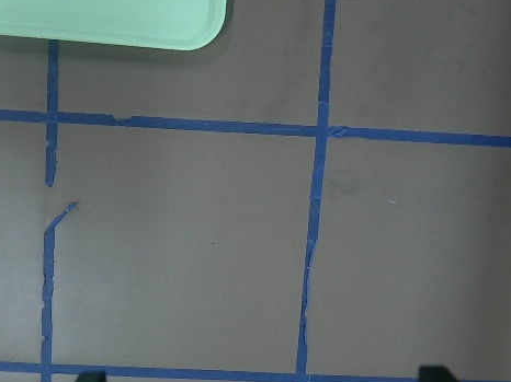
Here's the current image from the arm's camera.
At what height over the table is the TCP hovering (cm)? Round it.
The tips are 32 centimetres up.
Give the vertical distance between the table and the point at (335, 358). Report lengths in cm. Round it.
Its height is 0 centimetres.
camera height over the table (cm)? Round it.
The camera is at 47 centimetres.
